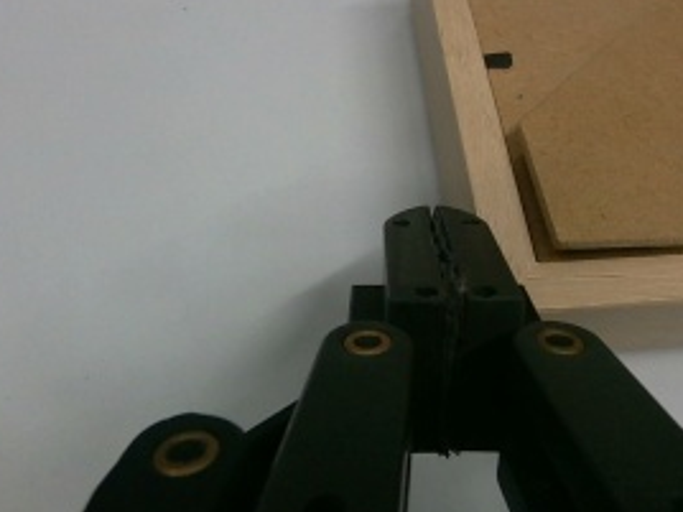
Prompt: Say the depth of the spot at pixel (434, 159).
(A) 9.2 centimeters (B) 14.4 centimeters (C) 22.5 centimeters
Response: (B)

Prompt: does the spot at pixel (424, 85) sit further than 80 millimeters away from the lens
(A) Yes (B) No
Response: (A)

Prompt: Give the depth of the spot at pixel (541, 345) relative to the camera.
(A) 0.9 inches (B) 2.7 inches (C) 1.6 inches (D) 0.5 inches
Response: (B)

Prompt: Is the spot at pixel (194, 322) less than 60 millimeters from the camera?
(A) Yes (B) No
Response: (B)

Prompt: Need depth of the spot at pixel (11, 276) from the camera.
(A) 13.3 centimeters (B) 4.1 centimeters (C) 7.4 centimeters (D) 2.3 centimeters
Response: (A)

